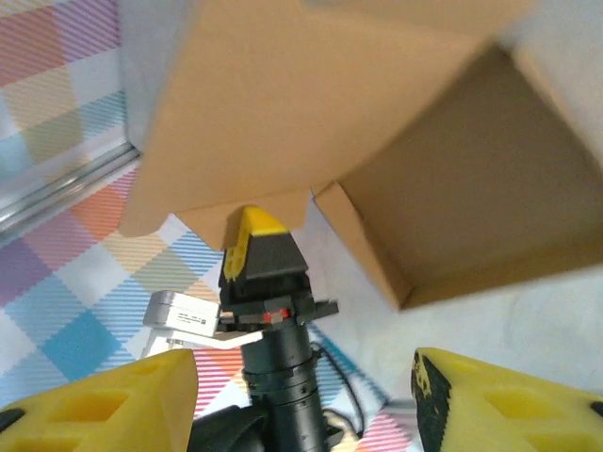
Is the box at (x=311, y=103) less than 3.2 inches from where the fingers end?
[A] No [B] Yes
[A] No
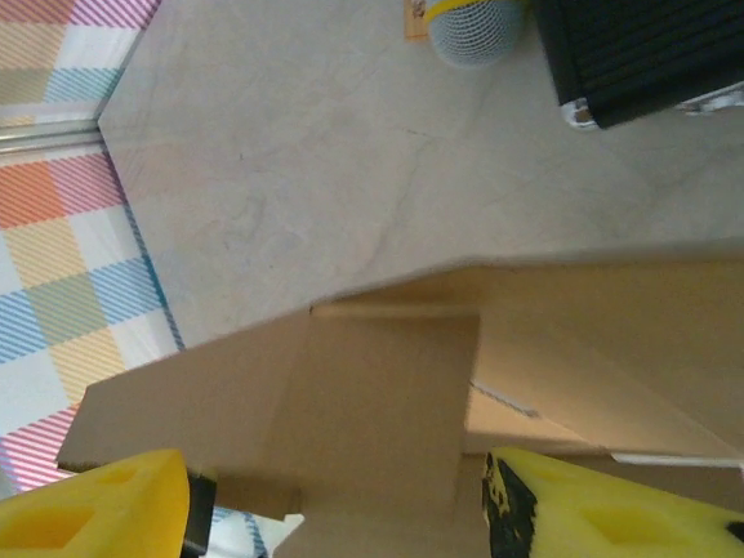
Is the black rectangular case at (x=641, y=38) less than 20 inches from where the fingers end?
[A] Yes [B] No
[A] Yes
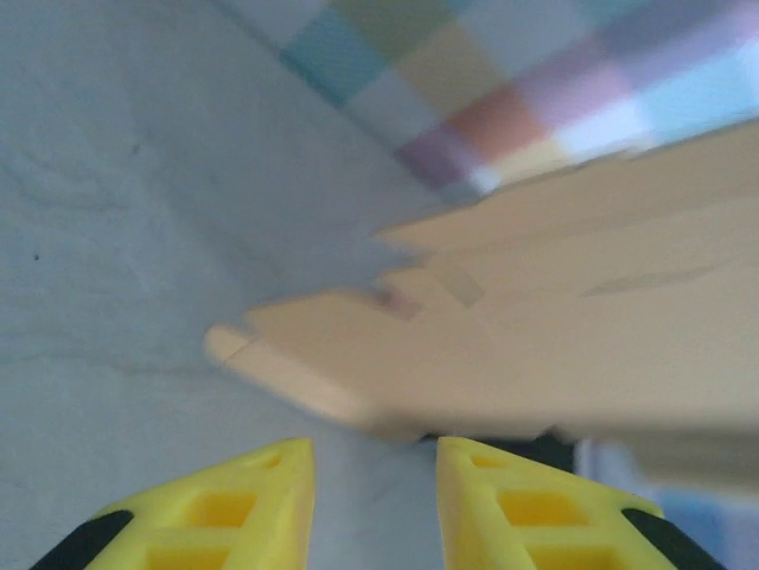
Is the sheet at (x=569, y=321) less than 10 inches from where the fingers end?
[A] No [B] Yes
[B] Yes
